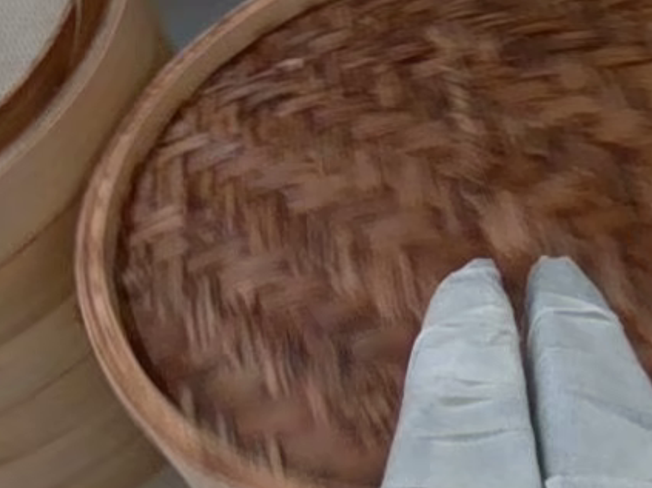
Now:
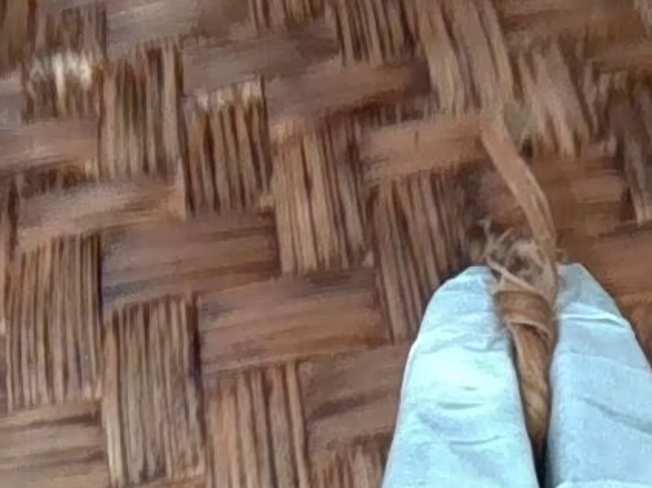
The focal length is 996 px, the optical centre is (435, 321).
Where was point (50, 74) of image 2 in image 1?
[285, 65]
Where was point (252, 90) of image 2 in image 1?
[366, 63]
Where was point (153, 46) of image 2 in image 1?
[325, 52]
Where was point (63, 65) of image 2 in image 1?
[290, 62]
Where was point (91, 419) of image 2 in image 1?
[308, 170]
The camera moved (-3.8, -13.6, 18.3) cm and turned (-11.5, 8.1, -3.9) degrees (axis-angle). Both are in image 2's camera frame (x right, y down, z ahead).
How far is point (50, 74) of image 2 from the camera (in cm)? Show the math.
Match in image 1: (285, 65)
Lens distortion: small
With the camera's turn undone = (285, 65) rotated by (11.5, -8.1, 3.9) degrees = (146, -192)
Shift in y = -192 - 74 = -266 px
Pixels from centre = -192 - 321 = -513 px
Depth = (focal length · move down - pixels from centre · move ahead) / shift = (996 · (-13.6) - (-513) · 18.3) / (-266) = (-13545.6 - (-9387.9)) / (-266) = -4157.7 / (-266) = 15.6 cm
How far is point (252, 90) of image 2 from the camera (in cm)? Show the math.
Match in image 1: (366, 63)
Lens distortion: small
With the camera's turn undone = (366, 63) rotated by (11.5, -8.1, 3.9) degrees = (237, -183)
Shift in y = -183 - 90 = -273 px
Pixels from centre = -183 - 321 = -504 px
Depth = (focal length · move down - pixels from centre · move ahead) / shift = (996 · (-13.6) - (-504) · 18.3) / (-273) = (-13545.6 - (-9223.2)) / (-273) = -4322.4 / (-273) = 15.8 cm
